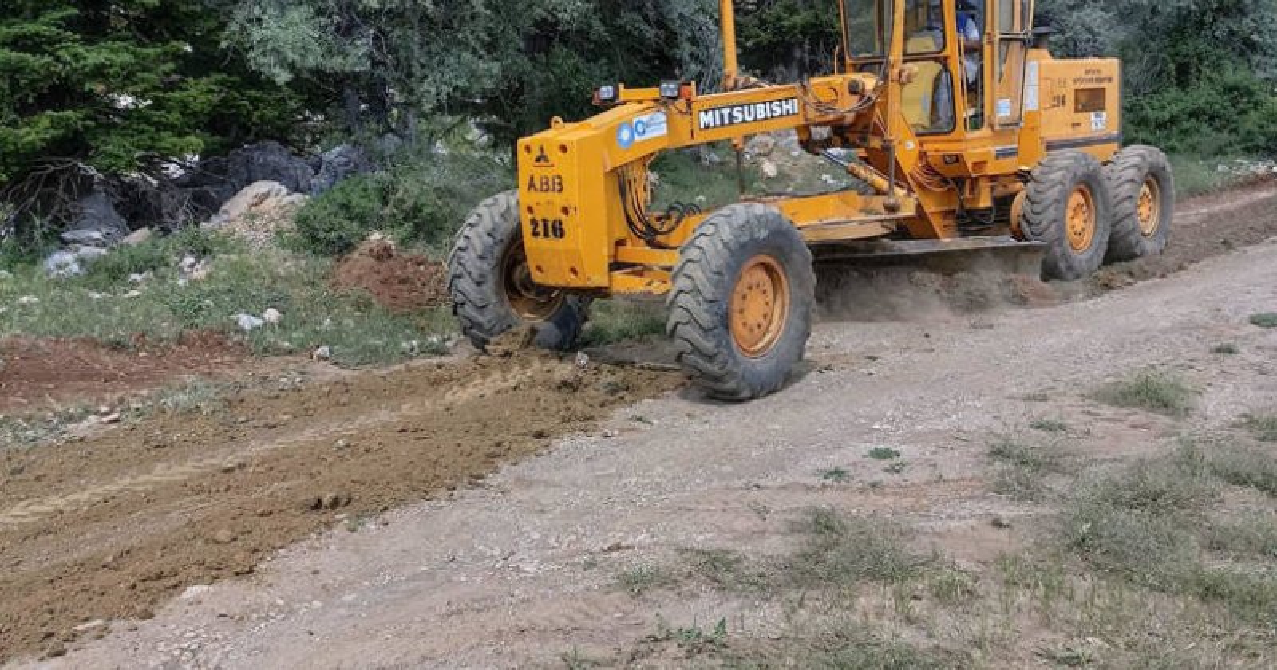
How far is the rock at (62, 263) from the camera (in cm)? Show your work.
Edges: (43, 263), (82, 263)
Real span ≈ 36.6 cm
Apparent span = 82 - 43 = 39 px
Focal length ≈ 1250 px
Depth = focal length · real span / apparent span = 1250 · 36.6 / 39 = 1173.1 cm
